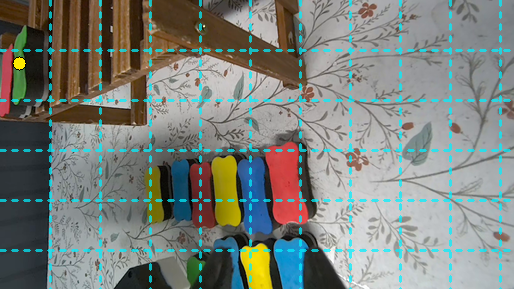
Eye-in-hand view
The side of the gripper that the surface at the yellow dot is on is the left.
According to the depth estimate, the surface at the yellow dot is 25.3 centimeters from the camera.
